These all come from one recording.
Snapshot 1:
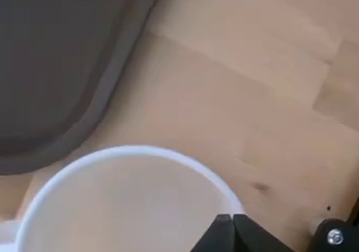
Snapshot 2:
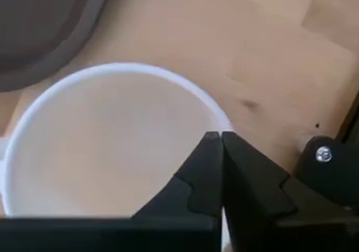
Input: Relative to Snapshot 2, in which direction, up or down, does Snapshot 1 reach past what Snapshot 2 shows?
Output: up
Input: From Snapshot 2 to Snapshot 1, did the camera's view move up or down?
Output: up
